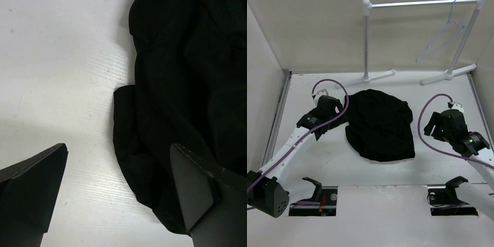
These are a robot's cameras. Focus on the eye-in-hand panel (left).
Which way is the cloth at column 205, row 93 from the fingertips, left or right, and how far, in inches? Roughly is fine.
right: 5 in

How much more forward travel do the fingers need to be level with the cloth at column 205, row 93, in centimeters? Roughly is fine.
roughly 12 cm

